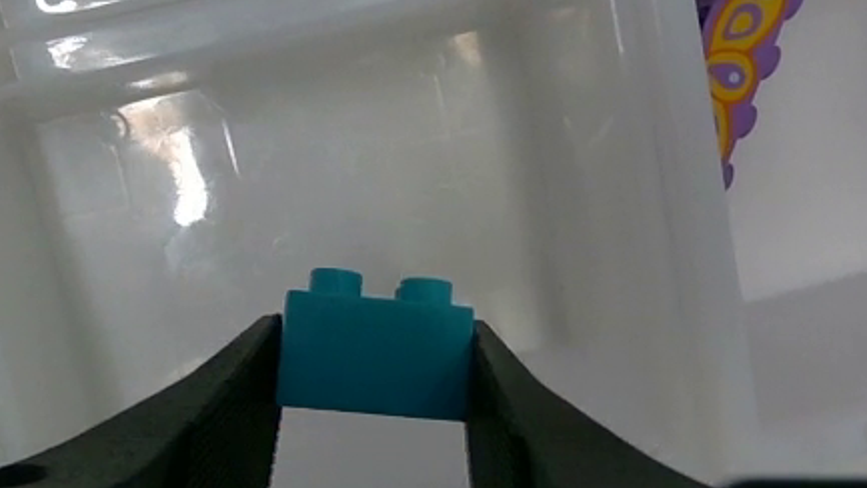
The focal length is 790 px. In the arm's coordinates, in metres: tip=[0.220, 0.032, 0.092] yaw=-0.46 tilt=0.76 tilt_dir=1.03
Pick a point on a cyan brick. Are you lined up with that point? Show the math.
Cyan brick: at (375, 343)
Spot straight below the gripper: (370, 333)
Gap right in the image ~ 0.000 m
Gap up in the image ~ 0.002 m
Image right, in the arm's axes = (cos(yaw), sin(yaw)) = (cos(-0.46), sin(-0.46)) = (0.896, -0.444)
Image up, in the arm's axes = (-sin(yaw), cos(yaw)) = (0.444, 0.896)
Move = gap right * image right + gap up * image up = 0.000 * (0.896, -0.444) + 0.002 * (0.444, 0.896) = (0.001, 0.002) m
Goal = tip + move = (0.220, 0.032) + (0.001, 0.002) = (0.221, 0.034) m
Length of the move = sqrt(0.001**2 + 0.002**2) = 0.002 m
Lined up (within 0.02 m)? 0.002 < 0.02, so yes
